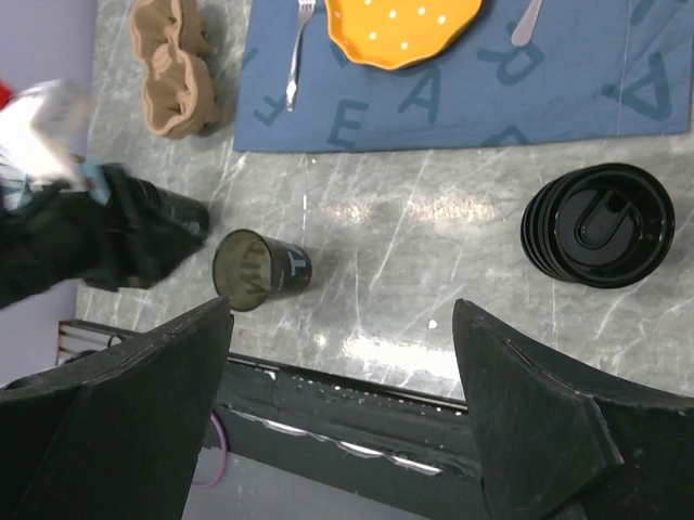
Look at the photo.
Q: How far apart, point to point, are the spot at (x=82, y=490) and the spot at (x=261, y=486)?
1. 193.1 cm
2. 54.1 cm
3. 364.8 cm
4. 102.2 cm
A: 2
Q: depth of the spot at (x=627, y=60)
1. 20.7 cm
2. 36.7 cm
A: 2
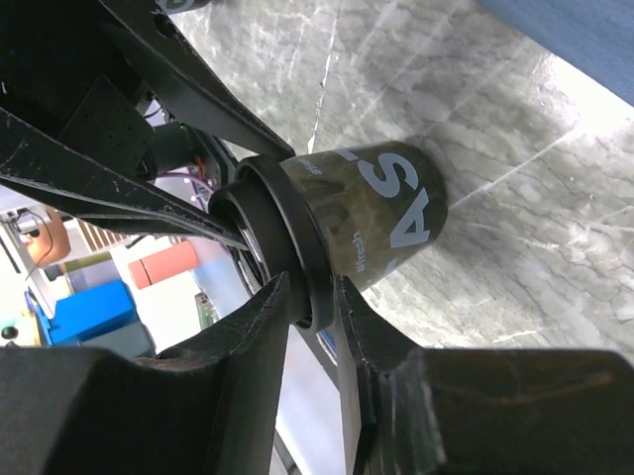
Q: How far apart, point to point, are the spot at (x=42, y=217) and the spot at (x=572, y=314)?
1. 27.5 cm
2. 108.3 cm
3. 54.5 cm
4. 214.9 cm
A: 2
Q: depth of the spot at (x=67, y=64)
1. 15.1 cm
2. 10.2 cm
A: 1
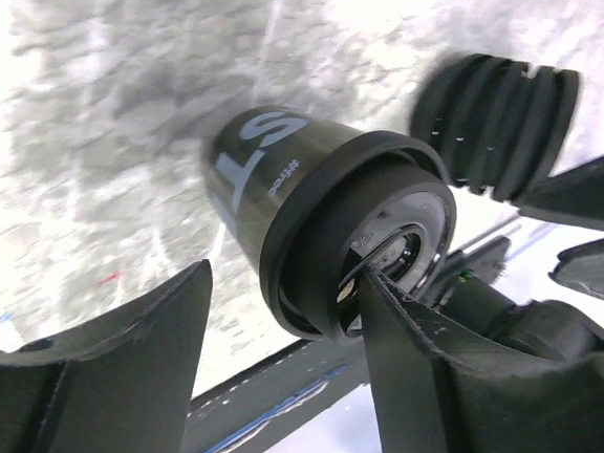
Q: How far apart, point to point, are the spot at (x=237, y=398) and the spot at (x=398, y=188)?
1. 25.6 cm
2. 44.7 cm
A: 1
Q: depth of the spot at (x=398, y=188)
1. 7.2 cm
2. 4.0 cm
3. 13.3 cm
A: 3
